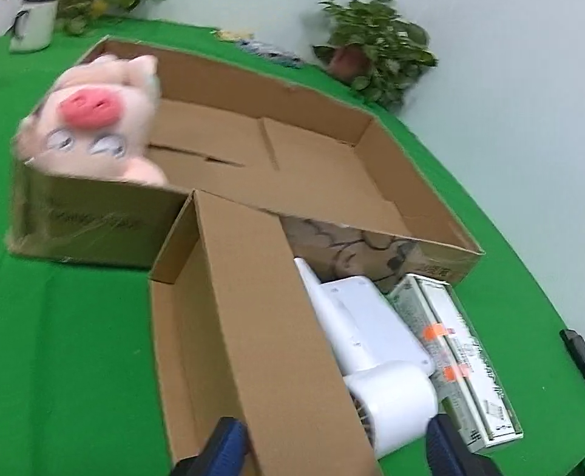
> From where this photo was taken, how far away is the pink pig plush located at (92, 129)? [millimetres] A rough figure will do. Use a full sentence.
The range from the camera to the pink pig plush located at (92, 129) is 221 mm.
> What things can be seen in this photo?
There are open cardboard boxes, a pink pig plush, white plastic-looking items, a narrow printed box, a potted plant and part of a white mug on a green surface.
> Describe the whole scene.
Open cardboard boxes sit on a bright green surface, with a pink pig plush at the left end of the larger one. White objects and a narrow printed box lie to the right, and a leafy potted plant stands at the back near a pale wall. Dark gripper tips show at the bottom edge.
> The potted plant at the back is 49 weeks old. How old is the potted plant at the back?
The potted plant is 49 weeks old.
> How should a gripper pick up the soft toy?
Squeeze gently around its body.
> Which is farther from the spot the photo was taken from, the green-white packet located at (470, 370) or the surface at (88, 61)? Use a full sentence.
Comparing the surface at (88, 61) and the green-white packet located at (470, 370), the more distant object is the surface at (88, 61).
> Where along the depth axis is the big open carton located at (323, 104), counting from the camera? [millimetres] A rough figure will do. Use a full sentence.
Relative to the camera, the big open carton located at (323, 104) sits at a depth of 583 mm.
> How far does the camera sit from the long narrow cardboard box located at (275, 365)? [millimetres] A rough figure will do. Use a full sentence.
The long narrow cardboard box located at (275, 365) lies at roughly 140 mm from the camera.
